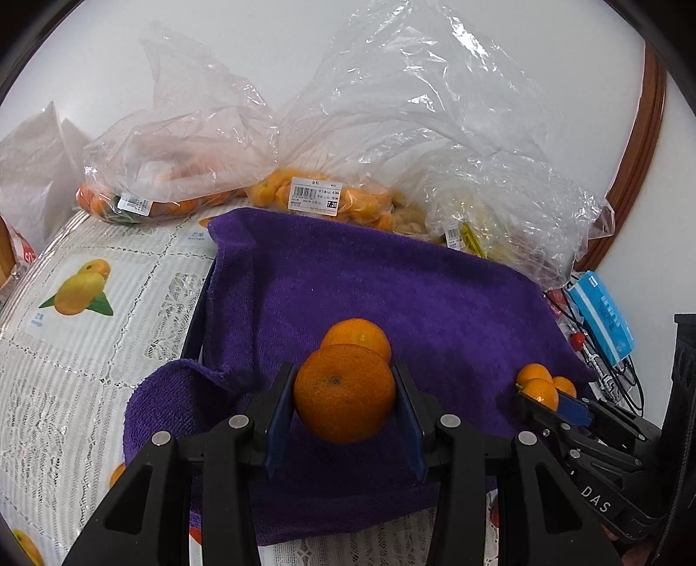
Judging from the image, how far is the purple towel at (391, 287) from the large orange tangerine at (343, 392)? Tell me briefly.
Roughly 0.154 m.
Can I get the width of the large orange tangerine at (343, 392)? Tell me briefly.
Close to 0.040 m.
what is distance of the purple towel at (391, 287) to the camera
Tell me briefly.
The camera is 0.233 m from the purple towel at (391, 287).
